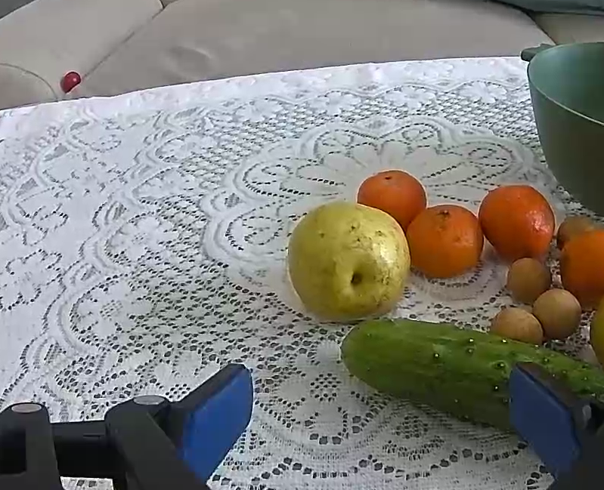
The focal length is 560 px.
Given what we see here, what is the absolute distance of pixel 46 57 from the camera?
82.9 centimetres

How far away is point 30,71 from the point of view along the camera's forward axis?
0.790m

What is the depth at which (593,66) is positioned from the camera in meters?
0.394

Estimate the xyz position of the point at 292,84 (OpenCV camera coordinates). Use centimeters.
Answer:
(-1.2, -17.5, 60.3)

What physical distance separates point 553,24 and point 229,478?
798 millimetres

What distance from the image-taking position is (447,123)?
1.579 ft

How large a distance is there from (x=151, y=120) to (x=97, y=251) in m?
0.233

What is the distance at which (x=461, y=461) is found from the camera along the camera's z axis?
222mm

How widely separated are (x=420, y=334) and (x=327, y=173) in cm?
21.7

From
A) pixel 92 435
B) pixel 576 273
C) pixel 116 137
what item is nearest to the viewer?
pixel 92 435

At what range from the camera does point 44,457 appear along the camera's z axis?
7.7 centimetres

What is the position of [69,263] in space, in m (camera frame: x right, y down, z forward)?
(-0.168, 0.014, 0.384)

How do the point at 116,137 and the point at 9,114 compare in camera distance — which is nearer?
the point at 116,137

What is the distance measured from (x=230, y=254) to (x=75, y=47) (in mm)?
719

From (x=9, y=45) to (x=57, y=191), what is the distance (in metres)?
0.525

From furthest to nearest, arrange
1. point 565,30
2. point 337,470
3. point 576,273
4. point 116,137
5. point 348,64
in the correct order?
point 565,30 > point 348,64 > point 116,137 > point 576,273 > point 337,470

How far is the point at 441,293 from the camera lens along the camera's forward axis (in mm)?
309

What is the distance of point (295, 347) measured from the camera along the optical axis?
0.293 meters

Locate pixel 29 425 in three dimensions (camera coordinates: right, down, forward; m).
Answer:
(-0.048, 0.031, 0.087)

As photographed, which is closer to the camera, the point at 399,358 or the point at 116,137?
the point at 399,358

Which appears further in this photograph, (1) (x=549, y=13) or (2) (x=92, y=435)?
(1) (x=549, y=13)

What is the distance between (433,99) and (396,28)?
26.2 centimetres

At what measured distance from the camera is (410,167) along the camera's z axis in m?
0.425
